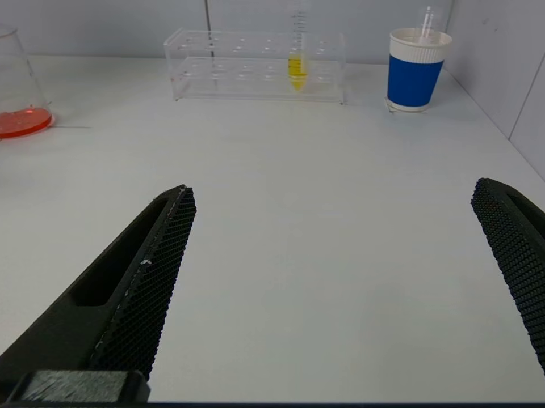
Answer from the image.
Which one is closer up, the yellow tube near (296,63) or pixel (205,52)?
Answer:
The yellow tube near (296,63).
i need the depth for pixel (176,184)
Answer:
36.5 centimetres.
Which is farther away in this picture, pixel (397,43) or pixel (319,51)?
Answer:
Pixel (319,51).
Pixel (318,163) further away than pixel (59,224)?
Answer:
Yes.
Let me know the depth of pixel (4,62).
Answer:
40.6 centimetres.
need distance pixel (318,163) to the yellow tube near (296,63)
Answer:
17.7 centimetres.
